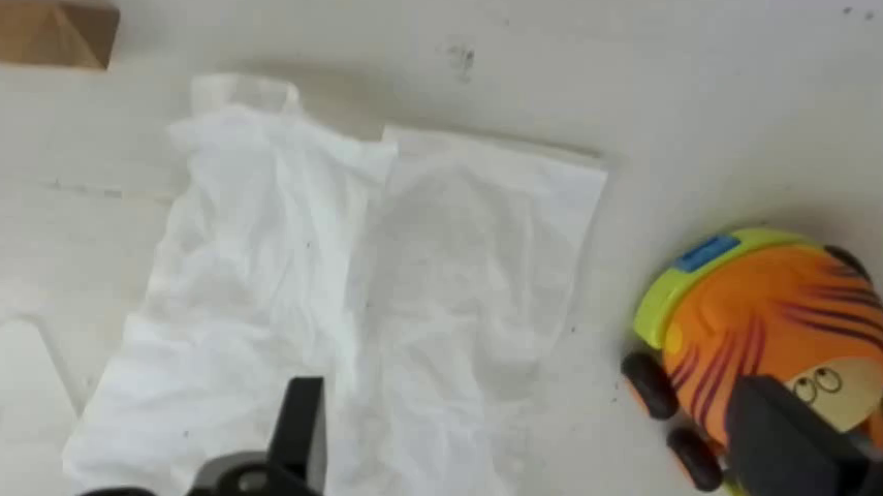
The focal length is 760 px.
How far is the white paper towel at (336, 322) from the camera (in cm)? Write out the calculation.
Physical size: about 16.4 cm
Edges: (150, 276), (536, 373)
Apparent size = sqrt((536 - 150)^2 + (373 - 276)^2) = 398 px
Distance from the camera = focal length * physical size / apparent size = 760 * 16.4 / 398 = 31.3 cm
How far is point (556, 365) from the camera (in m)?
0.323
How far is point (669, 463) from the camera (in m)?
0.342
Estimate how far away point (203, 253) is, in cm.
29.6
